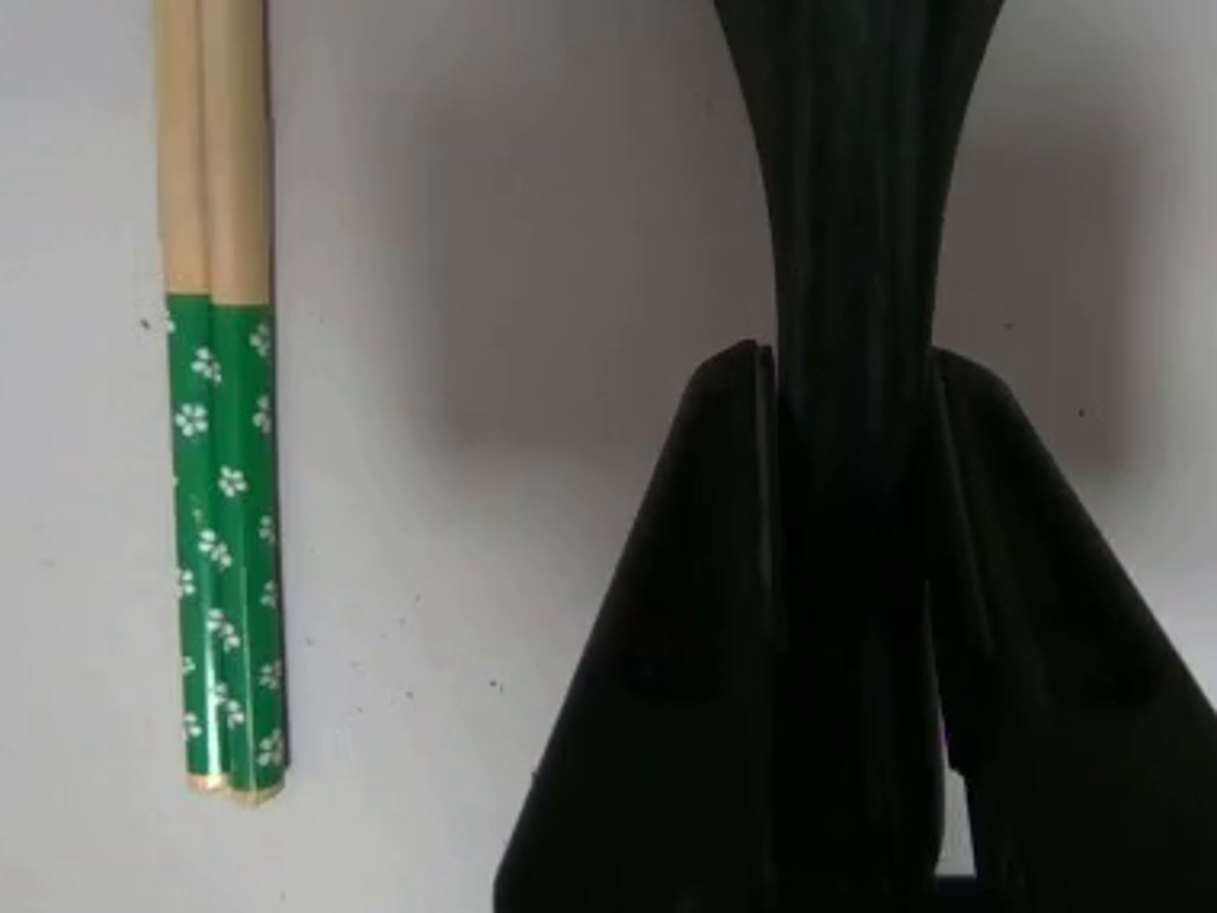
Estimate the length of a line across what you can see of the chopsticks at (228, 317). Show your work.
True size: about 1.3 cm
Edges: (172, 319), (274, 317)
Apparent size = sqrt((274 - 172)^2 + (319 - 317)^2) = 102 px
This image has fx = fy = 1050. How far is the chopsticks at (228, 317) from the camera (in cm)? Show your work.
Distance = focal length * true size / apparent size = 1050 * 1.3 / 102 = 13.4 cm
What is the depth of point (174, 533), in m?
0.154
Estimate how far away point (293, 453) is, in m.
0.152
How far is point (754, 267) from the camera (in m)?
0.144
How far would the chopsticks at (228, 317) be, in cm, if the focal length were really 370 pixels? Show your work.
Distance = focal length * true size / apparent size = 370 * 1.3 / 102 = 4.7 cm
